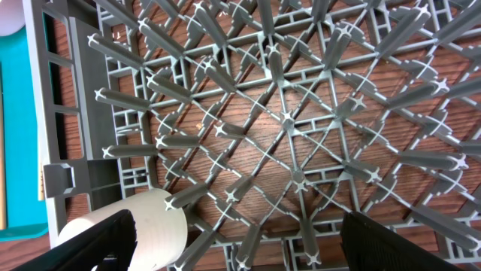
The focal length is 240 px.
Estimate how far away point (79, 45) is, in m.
0.266
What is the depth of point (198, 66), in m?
0.269
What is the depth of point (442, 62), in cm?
24.3
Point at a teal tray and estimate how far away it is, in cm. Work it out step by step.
Position in the image: (27, 225)
Opposite edges: (24, 27), (24, 238)
Apparent size = 238 - 27 = 211 px
Actual size: about 29.4 cm
Depth = focal length * actual size / apparent size = 240 * 29.4 / 211 = 33.4 cm
